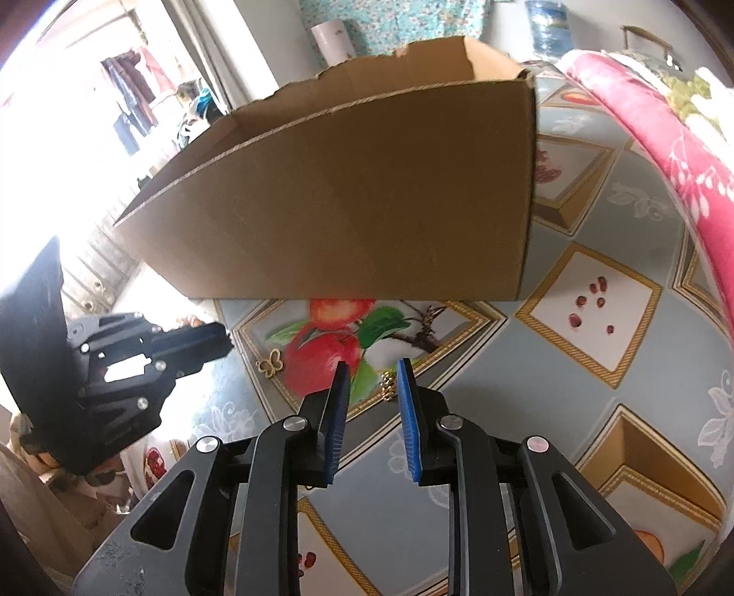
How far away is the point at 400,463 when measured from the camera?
0.363 ft

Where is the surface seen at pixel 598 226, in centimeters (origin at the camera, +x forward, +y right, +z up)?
(13.3, 14.2, 4.7)

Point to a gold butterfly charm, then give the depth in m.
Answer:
(272,362), 0.165 m

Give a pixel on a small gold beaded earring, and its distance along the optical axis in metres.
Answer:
(389, 383), 0.135 metres

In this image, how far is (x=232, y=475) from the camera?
0.06 m

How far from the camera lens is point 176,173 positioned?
8.51 inches

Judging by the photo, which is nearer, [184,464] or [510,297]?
[184,464]

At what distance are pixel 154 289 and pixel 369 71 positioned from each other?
36.9 cm

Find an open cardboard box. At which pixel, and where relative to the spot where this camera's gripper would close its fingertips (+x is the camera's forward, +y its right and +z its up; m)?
[367,193], offset (-0.034, -0.003, 0.075)

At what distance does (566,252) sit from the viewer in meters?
0.14

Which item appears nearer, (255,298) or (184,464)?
(184,464)

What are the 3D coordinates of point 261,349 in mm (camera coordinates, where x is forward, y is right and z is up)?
(175, -74, -32)

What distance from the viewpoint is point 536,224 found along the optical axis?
0.513ft

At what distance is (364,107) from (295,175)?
0.125 feet

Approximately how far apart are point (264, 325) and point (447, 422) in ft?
0.48

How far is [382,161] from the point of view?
0.269ft

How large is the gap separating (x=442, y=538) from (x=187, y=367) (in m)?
0.16

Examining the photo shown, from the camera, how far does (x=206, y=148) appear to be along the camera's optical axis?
24.6 cm

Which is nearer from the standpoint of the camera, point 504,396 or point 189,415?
point 504,396

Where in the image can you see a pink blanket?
(665,138)

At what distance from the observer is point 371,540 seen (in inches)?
3.61
